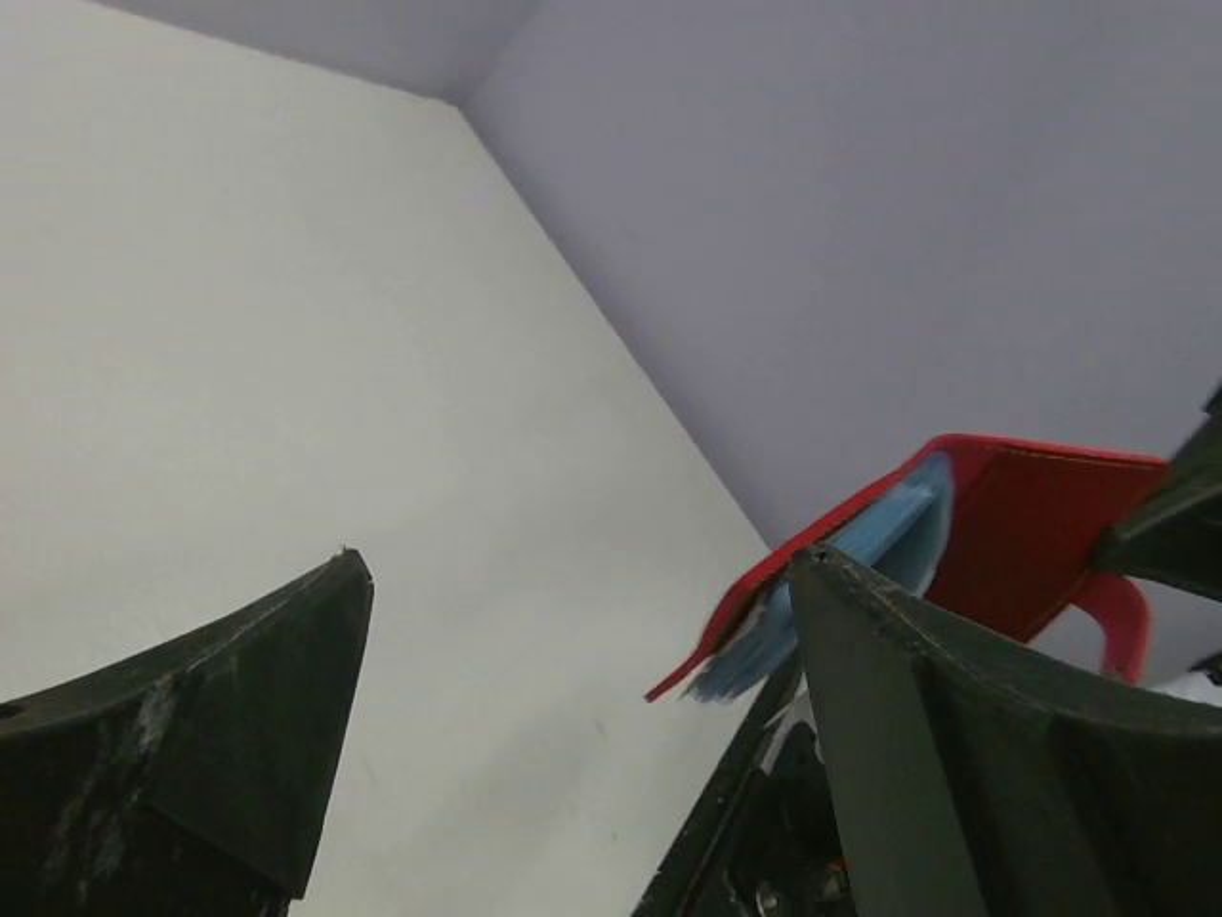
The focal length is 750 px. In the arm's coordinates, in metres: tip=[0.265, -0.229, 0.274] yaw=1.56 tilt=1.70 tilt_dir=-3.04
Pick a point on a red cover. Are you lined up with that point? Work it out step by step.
Red cover: pixel (1037, 505)
Going straight down, the gripper lands at: (128, 913)
Offset right in the picture ≈ 0.127 m
Offset up in the picture ≈ 0.061 m
Picture right, in the arm's axes = (cos(yaw), sin(yaw)) = (cos(1.56), sin(1.56)) = (0.011, 1.000)
Picture up, in the arm's axes = (-sin(yaw), cos(yaw)) = (-1.000, 0.011)
Move = offset right · picture right + offset up · picture up = 0.127 · (0.011, 1.000) + 0.061 · (-1.000, 0.011) = (-0.060, 0.128) m
Goal = tip + move = (0.265, -0.229) + (-0.060, 0.128) = (0.205, -0.101) m
Distance to move = √((-0.060)² + 0.128²) = 0.141 m
Lined up (within 0.02 m)? 0.141 ≥ 0.02, so no
